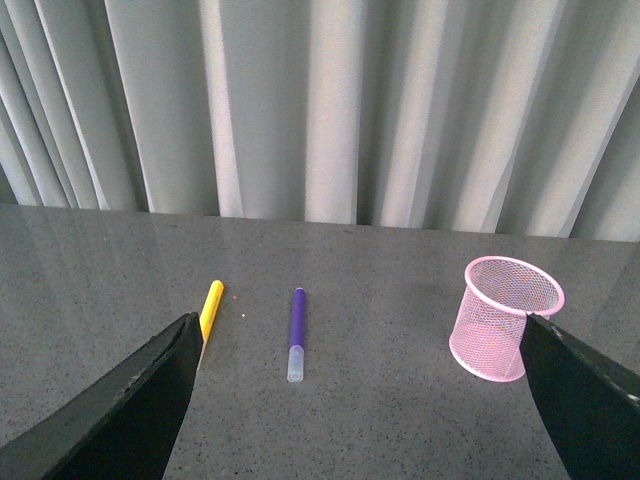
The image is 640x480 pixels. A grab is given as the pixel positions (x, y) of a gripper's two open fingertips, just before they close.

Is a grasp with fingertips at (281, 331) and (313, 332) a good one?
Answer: Yes

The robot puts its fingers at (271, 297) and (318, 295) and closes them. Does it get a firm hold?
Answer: No

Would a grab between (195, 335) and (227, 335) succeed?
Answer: No

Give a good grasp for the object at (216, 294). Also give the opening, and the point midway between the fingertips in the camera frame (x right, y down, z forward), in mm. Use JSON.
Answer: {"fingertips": [[197, 309], [226, 310]], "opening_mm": 35, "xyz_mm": [-128, 76, 471]}

